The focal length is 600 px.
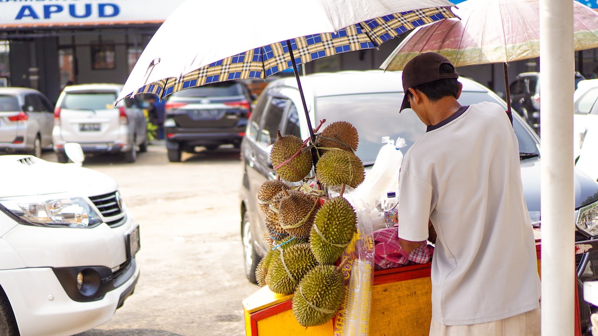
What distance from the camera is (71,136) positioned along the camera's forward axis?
41.1 ft

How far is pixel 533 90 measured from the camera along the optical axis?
1223 centimetres

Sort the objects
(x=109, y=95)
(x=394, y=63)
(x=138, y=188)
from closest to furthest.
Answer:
(x=394, y=63) → (x=138, y=188) → (x=109, y=95)

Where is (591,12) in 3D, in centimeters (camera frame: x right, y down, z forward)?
(148, -79, 302)

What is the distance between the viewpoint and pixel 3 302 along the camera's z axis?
3.31 m

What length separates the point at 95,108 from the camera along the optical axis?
12.6 meters

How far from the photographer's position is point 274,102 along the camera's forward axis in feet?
17.6

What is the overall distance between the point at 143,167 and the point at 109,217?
910 cm

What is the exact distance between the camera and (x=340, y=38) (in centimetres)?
306

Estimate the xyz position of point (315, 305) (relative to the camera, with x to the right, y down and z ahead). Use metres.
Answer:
(0.06, 0.51, 2.21)

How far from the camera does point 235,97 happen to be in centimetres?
1270

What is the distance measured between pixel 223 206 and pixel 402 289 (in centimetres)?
644

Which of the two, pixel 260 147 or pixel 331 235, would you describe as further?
pixel 260 147

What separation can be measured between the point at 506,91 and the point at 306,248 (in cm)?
145

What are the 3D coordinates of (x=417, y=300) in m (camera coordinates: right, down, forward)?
(0.48, 0.54, 2.42)

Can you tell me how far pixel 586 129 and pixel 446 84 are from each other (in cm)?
468

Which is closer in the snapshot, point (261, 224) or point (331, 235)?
point (331, 235)

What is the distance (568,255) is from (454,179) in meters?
0.42

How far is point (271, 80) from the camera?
19.7 m

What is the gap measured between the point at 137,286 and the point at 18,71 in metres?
16.6

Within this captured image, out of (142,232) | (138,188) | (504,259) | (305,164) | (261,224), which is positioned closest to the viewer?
(504,259)

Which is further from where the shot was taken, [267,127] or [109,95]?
[109,95]

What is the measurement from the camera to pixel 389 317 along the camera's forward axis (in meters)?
2.40
